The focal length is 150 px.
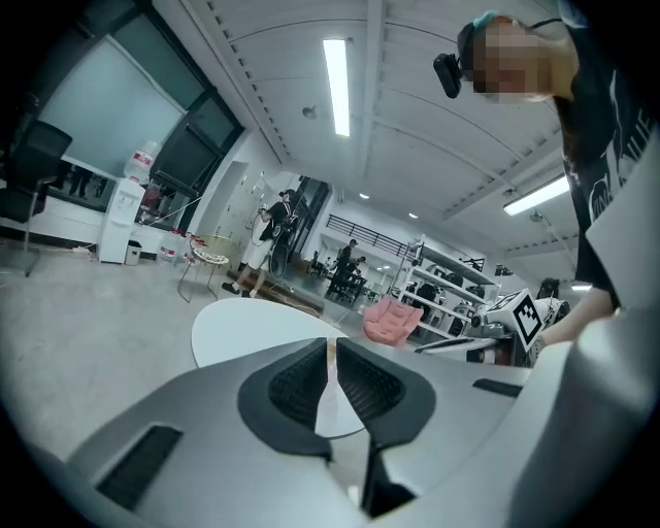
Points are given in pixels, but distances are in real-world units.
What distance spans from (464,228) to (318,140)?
3.368 metres

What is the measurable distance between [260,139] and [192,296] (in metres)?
2.767

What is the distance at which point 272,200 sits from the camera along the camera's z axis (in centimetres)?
282.5

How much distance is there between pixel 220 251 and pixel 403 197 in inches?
135.64

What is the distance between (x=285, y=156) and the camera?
9.755 feet

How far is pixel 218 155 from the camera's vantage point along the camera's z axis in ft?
6.215

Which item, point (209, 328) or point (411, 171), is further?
point (411, 171)

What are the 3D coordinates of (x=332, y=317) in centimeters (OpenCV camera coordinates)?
(5.4, 90.2, 255.3)

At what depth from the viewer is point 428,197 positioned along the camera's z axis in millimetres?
2504

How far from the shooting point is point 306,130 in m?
2.108

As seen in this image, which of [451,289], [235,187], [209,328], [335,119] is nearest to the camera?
[209,328]

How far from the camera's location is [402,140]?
5.394 ft

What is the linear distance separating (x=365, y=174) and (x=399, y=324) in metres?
2.684

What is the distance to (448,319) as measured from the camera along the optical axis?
4.231 m

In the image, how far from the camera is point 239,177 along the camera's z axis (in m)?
1.916

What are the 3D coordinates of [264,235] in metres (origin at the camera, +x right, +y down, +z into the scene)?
(-0.849, -0.371, 1.939)

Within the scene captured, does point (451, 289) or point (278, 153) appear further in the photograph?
point (278, 153)

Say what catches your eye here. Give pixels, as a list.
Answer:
- table [248,325]
